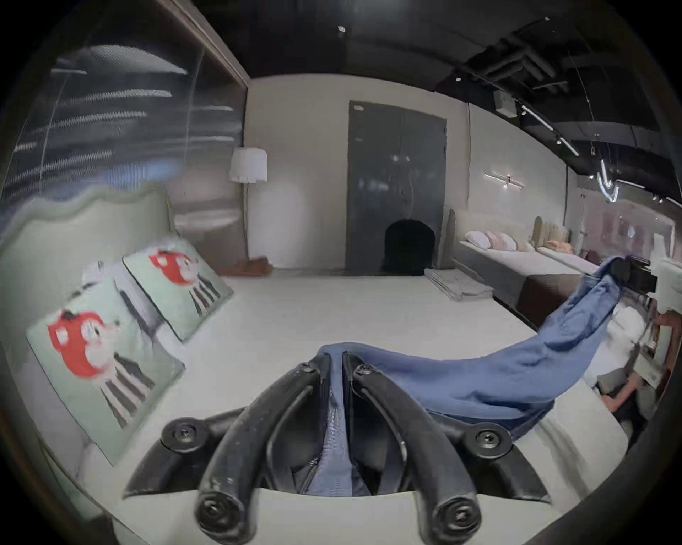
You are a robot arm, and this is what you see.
[INFO] viewer distance to the spot at pixel [250, 310]: 0.82 m
[INFO] depth reading for the spot at pixel [352, 124]: 2.15 m
[INFO] camera-nearest of the spot at pixel [288, 173] and the spot at pixel [437, 212]: the spot at pixel [288, 173]
[INFO] est. distance the spot at pixel [437, 212] to the spot at pixel [352, 124]: 1.72 m
[INFO] the spot at pixel [367, 337] depth: 0.68 m
[INFO] closer to camera (the spot at pixel [236, 216] vs the spot at pixel [504, 190]): the spot at pixel [236, 216]
[INFO] straight-line distance the spot at pixel [367, 337] to the spot at pixel [288, 173]: 2.34 m
